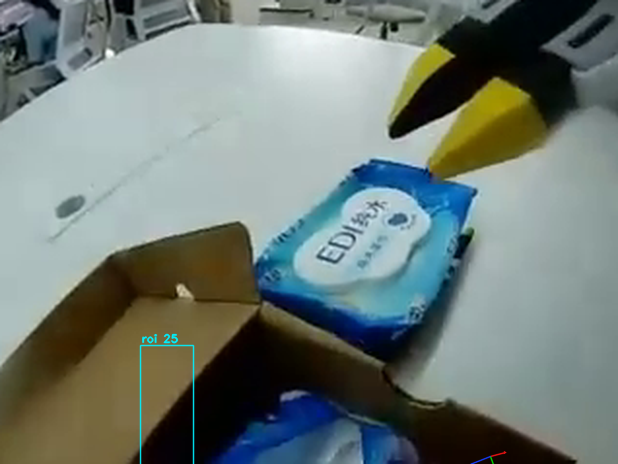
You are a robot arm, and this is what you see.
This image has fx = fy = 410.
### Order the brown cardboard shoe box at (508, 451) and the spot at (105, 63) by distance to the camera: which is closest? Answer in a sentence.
Between the brown cardboard shoe box at (508, 451) and the spot at (105, 63), the lens is nearest to the brown cardboard shoe box at (508, 451).

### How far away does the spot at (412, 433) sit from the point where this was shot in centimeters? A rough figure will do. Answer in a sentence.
Measured from the camera, the spot at (412, 433) is 16 centimetres away.

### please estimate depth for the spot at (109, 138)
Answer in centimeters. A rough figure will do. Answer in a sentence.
The depth of the spot at (109, 138) is 53 centimetres.

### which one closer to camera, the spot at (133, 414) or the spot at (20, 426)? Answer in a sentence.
Of the spot at (20, 426) and the spot at (133, 414), the one nearer the lens is the spot at (133, 414).

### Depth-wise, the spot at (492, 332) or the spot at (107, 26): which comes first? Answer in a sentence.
In the depth comparison of the spot at (492, 332) and the spot at (107, 26), the closer one is the spot at (492, 332).

